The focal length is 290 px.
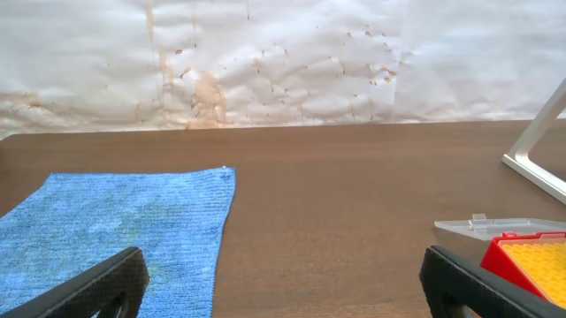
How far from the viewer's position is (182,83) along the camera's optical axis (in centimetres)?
57.5

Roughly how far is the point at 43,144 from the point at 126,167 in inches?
8.86

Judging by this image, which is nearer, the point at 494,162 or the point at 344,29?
the point at 494,162

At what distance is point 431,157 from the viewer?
498mm

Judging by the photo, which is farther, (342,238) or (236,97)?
(236,97)

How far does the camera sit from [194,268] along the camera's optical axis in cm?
29.6

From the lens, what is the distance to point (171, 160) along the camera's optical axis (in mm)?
499

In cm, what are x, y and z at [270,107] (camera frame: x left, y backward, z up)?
(1.4, -60.8, 11.2)

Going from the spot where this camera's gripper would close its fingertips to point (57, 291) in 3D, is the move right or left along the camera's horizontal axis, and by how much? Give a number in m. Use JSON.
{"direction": "left", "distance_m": 0.053}

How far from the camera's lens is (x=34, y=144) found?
56.2 cm

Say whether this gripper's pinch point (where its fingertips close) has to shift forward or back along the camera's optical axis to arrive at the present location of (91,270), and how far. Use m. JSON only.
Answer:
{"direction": "back", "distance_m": 0.017}

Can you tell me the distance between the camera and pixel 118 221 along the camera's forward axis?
0.361 meters

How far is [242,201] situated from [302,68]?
313 mm

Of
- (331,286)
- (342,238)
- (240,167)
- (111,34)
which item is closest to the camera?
(331,286)

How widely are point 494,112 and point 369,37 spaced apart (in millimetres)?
345

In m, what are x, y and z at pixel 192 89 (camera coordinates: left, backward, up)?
(0.171, -0.581, 0.143)

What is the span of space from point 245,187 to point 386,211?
19.9 centimetres

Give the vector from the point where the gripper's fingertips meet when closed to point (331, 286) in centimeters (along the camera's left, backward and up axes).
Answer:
(-5.3, -18.5, -8.9)

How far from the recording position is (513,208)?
1.243 ft

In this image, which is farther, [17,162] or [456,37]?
[456,37]

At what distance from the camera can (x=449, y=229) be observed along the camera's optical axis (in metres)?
0.347

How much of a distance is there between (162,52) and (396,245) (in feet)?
1.694

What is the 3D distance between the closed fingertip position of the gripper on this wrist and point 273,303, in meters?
0.196

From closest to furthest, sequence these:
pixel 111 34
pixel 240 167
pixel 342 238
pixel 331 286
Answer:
1. pixel 331 286
2. pixel 342 238
3. pixel 240 167
4. pixel 111 34

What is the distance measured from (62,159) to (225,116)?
0.308 metres

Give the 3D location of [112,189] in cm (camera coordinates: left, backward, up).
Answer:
(24.3, -42.2, -4.3)

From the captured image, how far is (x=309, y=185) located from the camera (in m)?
0.433
